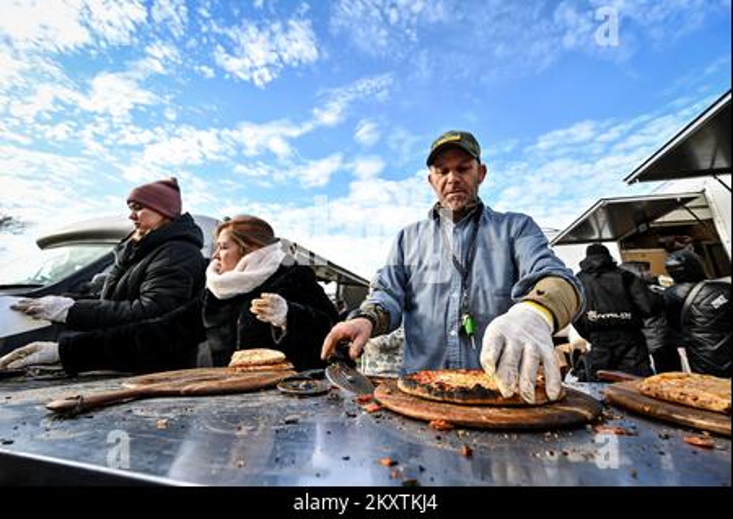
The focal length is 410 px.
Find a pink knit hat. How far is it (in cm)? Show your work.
Position in the image: (158, 197)
Endpoints: (131, 192), (179, 200)
Span in the image = sqrt((179 - 131)**2 + (200 - 192)**2) = 49 px
Real span ~ 20.3 cm
Depth = focal length * real span / span in the image = 410 * 20.3 / 49 = 169.9 cm
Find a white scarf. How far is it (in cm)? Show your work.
Position in the image: (245, 272)
Endpoints: (210, 290), (284, 252)
Span in the image = sqrt((284 - 210)**2 + (290 - 252)**2) = 83 px
Real span ~ 28.6 cm
Depth = focal length * real span / span in the image = 410 * 28.6 / 83 = 141.3 cm
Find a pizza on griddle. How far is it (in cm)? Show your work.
Position in the image: (463, 388)
Endpoints: (398, 381), (561, 396)
Span in the image = sqrt((561 - 398)**2 + (396 - 381)**2) = 164 px
Real span ~ 30.4 cm
Depth = focal length * real span / span in the image = 410 * 30.4 / 164 = 76.0 cm
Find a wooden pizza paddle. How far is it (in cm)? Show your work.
Position in the image: (176, 388)
Endpoints: (46, 407), (294, 371)
Span in the image = sqrt((294 - 46)**2 + (407 - 371)**2) = 251 px
Real span ~ 58.5 cm
Depth = focal length * real span / span in the image = 410 * 58.5 / 251 = 95.6 cm
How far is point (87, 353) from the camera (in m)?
1.345
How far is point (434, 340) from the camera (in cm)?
123.7
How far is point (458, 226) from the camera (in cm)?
129.1
